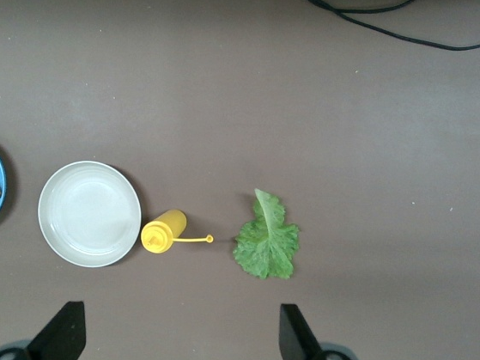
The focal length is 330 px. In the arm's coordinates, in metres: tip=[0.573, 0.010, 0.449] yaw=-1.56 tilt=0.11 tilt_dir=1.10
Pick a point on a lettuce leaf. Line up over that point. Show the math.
Lettuce leaf: pixel (267, 247)
Going straight down, the gripper lands at: (223, 207)
Offset right in the picture ~ 0.078 m
Offset up in the picture ~ -0.070 m
Picture right, in the arm's axes = (cos(yaw), sin(yaw)) = (cos(-1.56), sin(-1.56)) = (0.011, -1.000)
Picture up, in the arm's axes = (-sin(yaw), cos(yaw)) = (1.000, 0.011)
Move = offset right * picture right + offset up * picture up = 0.078 * (0.011, -1.000) + (-0.070) * (1.000, 0.011) = (-0.069, -0.079) m
New position = tip + move = (0.573, 0.010) + (-0.069, -0.079) = (0.504, -0.069) m
Length of the move = sqrt((-0.069)**2 + (-0.079)**2) = 0.105 m
Lined up before the move (within 0.02 m)? 0.105 >= 0.02, so no
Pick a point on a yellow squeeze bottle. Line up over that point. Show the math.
Yellow squeeze bottle: pixel (158, 235)
Going straight down, the gripper lands at: (223, 207)
Offset right in the picture ~ -0.087 m
Offset up in the picture ~ -0.023 m
Picture right, in the arm's axes = (cos(yaw), sin(yaw)) = (cos(-1.56), sin(-1.56)) = (0.011, -1.000)
Picture up, in the arm's axes = (-sin(yaw), cos(yaw)) = (1.000, 0.011)
Move = offset right * picture right + offset up * picture up = -0.087 * (0.011, -1.000) + (-0.023) * (1.000, 0.011) = (-0.024, 0.087) m
New position = tip + move = (0.573, 0.010) + (-0.024, 0.087) = (0.549, 0.097) m
Length of the move = sqrt((-0.024)**2 + 0.087**2) = 0.090 m
Lined up before the move (within 0.02 m)? 0.090 >= 0.02, so no
